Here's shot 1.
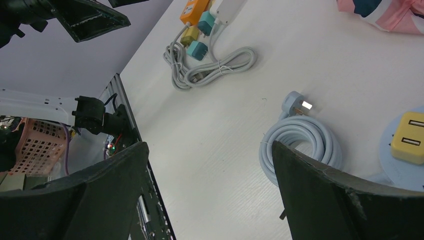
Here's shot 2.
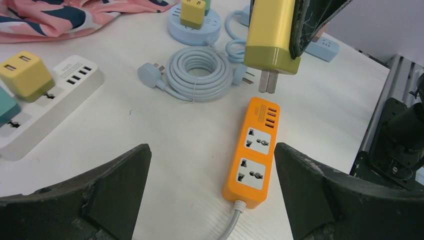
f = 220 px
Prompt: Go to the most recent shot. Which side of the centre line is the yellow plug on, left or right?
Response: Left

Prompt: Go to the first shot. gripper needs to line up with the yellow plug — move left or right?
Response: Right

